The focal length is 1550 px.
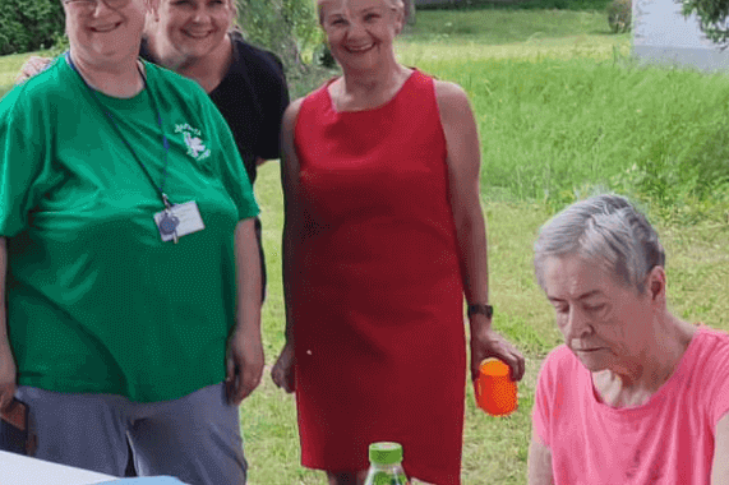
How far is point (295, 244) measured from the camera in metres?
3.70

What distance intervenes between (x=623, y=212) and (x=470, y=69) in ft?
40.6

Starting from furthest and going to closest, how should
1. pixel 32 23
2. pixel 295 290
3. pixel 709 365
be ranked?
pixel 32 23
pixel 295 290
pixel 709 365

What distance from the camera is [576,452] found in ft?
8.57

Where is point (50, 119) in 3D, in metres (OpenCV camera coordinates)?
(-0.63, -0.25, 3.16)

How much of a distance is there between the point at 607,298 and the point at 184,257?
1.06m

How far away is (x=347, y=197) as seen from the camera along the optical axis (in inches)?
140

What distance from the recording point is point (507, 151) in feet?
37.7

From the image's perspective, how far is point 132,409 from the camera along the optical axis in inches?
127

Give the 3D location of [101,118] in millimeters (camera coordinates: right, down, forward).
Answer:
(-535, -254, 3197)

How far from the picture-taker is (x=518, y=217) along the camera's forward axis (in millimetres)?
10063

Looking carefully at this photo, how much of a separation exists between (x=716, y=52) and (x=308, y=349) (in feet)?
37.0

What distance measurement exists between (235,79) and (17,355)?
0.88 meters

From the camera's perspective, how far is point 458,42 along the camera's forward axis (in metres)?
23.9

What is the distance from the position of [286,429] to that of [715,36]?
16.2 feet

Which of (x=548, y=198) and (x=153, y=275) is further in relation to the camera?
(x=548, y=198)

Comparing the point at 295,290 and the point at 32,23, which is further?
the point at 32,23

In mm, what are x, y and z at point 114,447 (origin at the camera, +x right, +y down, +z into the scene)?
(-513, 421, 3216)

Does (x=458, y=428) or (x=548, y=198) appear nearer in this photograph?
(x=458, y=428)

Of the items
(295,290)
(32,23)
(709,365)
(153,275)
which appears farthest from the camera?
(32,23)

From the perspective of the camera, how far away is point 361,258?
141 inches

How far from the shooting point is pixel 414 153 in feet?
11.6

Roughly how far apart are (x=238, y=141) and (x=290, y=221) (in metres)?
0.24
